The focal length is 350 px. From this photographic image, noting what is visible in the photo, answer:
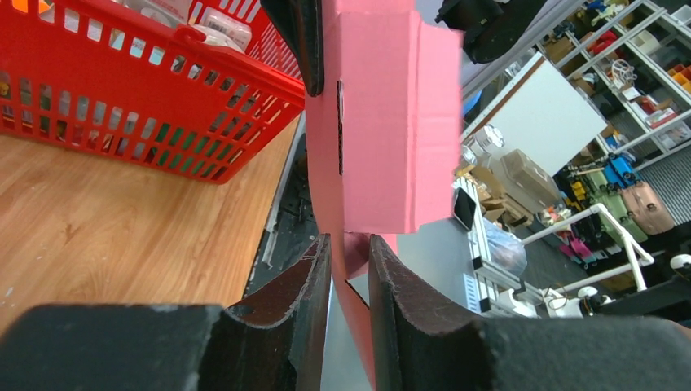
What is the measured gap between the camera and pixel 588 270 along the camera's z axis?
11.590 ft

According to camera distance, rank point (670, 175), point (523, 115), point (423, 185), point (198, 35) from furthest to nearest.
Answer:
point (670, 175), point (523, 115), point (198, 35), point (423, 185)

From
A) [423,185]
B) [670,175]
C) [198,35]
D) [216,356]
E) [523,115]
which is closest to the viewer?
[216,356]

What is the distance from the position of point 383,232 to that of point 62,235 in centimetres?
39.8

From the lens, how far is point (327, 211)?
0.573ft

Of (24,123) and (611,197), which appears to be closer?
(24,123)

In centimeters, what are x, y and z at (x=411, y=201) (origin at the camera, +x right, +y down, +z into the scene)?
(2.3, 0.1, 13.5)

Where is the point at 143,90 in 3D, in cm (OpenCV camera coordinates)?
(-20.7, -10.7, 34.7)

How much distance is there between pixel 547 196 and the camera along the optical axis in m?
2.193

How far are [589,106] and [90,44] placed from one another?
2.775m

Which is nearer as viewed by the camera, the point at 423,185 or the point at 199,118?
the point at 423,185

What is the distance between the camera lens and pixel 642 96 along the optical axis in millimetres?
3719

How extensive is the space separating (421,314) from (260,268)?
45.2 cm

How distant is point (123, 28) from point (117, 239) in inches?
9.33

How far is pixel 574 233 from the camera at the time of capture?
352.0 cm

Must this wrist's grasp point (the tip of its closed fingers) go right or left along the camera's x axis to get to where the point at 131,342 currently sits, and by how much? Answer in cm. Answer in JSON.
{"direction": "left", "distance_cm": 1.8}

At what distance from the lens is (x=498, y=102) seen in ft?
7.704

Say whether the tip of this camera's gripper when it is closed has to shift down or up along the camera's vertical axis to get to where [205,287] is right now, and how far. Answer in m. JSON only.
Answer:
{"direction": "down", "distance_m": 0.093}

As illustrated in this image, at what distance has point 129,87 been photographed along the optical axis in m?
0.341

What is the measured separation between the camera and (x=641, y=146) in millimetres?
3685

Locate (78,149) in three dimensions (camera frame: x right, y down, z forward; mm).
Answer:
(-325, -59, 414)

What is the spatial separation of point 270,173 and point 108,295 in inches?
11.81

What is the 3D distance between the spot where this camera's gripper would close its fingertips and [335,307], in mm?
412

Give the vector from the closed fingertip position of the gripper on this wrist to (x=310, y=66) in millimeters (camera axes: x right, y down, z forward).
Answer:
(-17, -77, 9)

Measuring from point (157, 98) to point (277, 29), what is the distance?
23.6 centimetres

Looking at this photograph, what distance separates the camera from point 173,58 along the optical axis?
12.39 inches
